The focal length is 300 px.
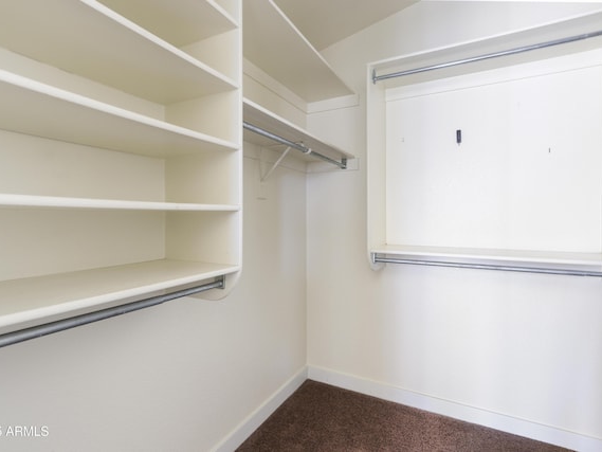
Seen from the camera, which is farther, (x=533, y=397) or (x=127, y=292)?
(x=533, y=397)

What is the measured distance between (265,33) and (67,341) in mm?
1495

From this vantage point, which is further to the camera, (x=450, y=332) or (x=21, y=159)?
(x=450, y=332)

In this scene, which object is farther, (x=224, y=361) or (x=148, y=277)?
(x=224, y=361)

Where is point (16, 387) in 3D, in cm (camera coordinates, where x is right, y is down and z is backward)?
(-81, 46, -89)

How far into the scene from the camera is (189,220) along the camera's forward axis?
1.24m

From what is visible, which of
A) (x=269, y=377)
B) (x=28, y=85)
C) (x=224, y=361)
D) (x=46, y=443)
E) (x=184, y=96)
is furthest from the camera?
(x=269, y=377)

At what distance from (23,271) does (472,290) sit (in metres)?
2.12

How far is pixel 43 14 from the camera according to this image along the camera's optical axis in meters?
0.73

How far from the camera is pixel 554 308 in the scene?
64.9 inches

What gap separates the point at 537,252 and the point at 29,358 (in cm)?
228

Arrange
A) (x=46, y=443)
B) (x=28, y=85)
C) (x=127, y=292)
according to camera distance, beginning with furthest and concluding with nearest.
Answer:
(x=46, y=443)
(x=127, y=292)
(x=28, y=85)

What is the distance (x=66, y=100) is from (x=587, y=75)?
7.49 feet

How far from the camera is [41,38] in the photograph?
82cm

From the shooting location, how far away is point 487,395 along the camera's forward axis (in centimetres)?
182

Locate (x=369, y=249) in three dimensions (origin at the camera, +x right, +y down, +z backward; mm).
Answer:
(434, 145, -1869)

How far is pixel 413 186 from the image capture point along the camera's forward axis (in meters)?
2.02

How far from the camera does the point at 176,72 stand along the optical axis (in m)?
1.02

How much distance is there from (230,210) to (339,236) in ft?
4.21

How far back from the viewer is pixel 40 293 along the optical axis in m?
0.75

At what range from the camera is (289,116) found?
6.85 feet

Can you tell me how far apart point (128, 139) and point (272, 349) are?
60.9 inches

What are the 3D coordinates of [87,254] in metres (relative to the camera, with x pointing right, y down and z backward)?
(-0.71, 0.10, -1.03)
